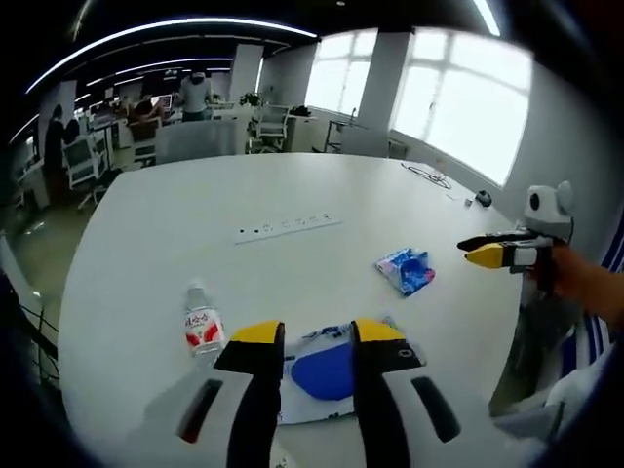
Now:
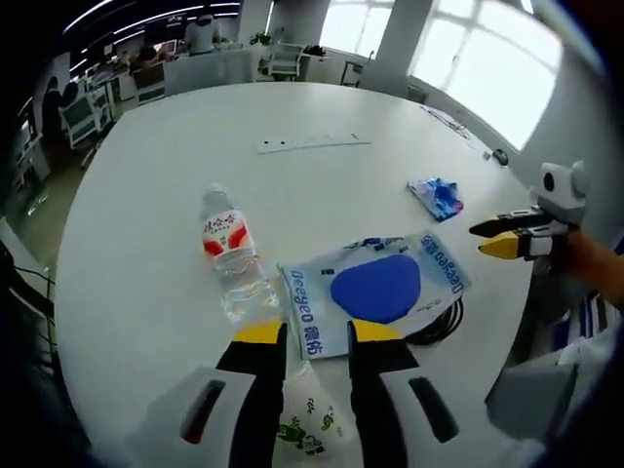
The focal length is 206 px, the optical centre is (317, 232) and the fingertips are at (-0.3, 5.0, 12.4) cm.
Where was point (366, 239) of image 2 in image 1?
[324, 328]
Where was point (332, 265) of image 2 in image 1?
[294, 352]
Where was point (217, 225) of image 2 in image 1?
[195, 322]
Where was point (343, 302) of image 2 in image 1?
[303, 384]
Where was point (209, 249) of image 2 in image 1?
[189, 340]
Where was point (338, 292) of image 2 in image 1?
[298, 375]
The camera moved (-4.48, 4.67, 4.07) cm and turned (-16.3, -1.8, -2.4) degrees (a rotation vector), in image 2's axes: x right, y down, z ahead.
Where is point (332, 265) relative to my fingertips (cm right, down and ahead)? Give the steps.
Same point in image 1: (294, 352)
Lens distortion: too large to triangulate
Depth by eye ≈ 23.5 cm
Right of the camera = (x - centre x) * depth / focal length = (332 - 317) * 23.5 / 206 = 1.7 cm
Down from the camera = (y - centre y) * depth / focal length = (265 - 232) * 23.5 / 206 = 3.8 cm
Offset = (right, down, depth) - fingertips = (1.7, 3.8, 23.5) - (-0.3, 5.0, 12.4) = (2.0, -1.2, 11.1) cm
Between the fingers? no
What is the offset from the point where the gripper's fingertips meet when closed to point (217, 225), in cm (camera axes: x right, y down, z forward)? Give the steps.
Same point in image 1: (195, 322)
Lens distortion: too large to triangulate
Depth by eye ≈ 18.2 cm
Right of the camera ≈ -9.6 cm
Down from the camera ≈ -0.7 cm
Offset = (right, down, depth) - fingertips = (-9.6, -0.7, 18.2) - (-0.3, 5.0, 12.4) = (-9.3, -5.7, 5.8) cm
Between the fingers? no
